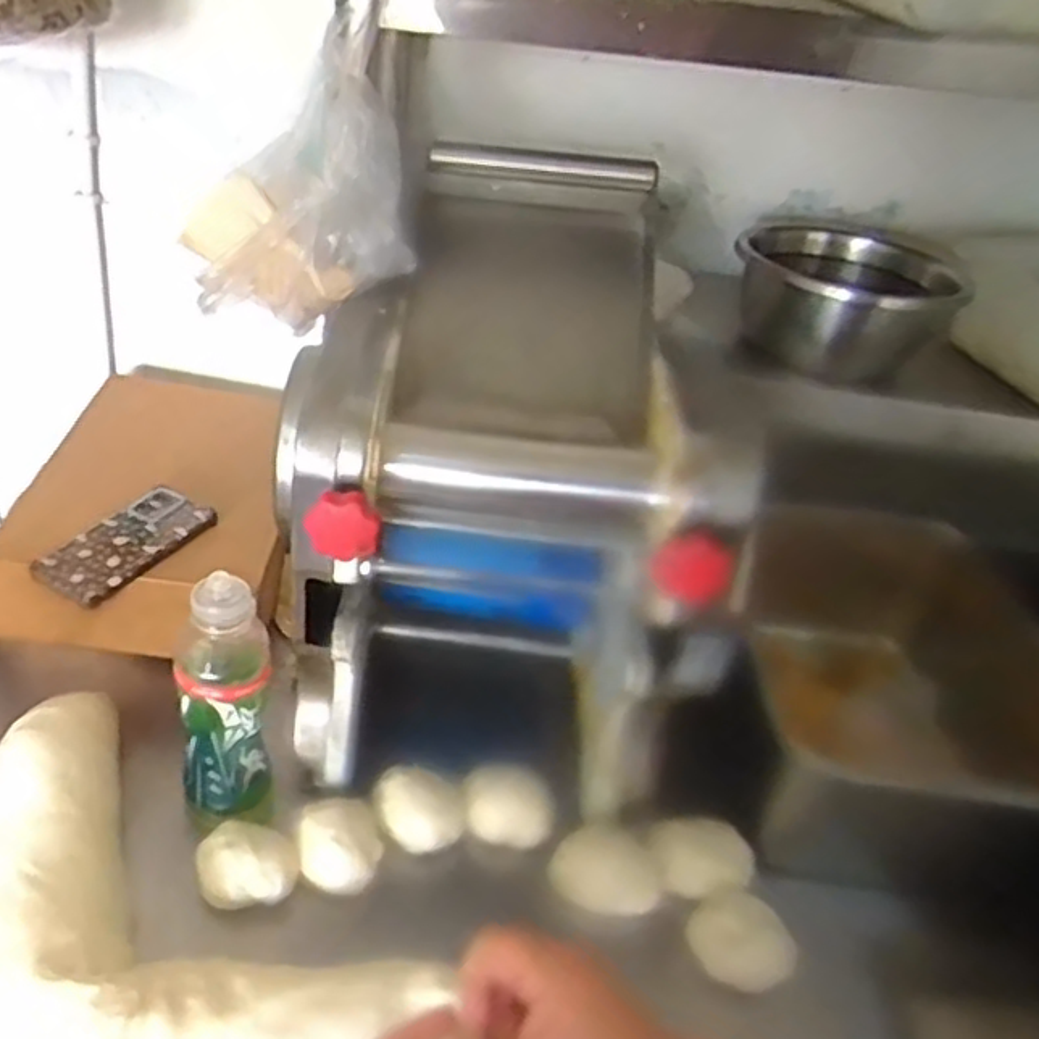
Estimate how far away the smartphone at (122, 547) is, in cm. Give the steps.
Edge pixels: (53, 591), (197, 504)
True size parallel to the image plane ≈ 15.6 cm
Apparent size = sqrt((197 - 53)^2 + (591 - 504)^2) = 168 px
Focal length ≈ 930 px
Distance from the camera = focal length * true size / apparent size = 930 * 15.6 / 168 = 86.4 cm
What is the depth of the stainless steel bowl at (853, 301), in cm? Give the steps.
Edge pixels: (734, 250), (972, 285)
True size parallel to the image plane ≈ 22.0 cm
Apparent size = sqrt((972 - 734)^2 + (285 - 250)^2) = 241 px
Distance from the camera = focal length * true size / apparent size = 930 * 22.0 / 241 = 84.9 cm
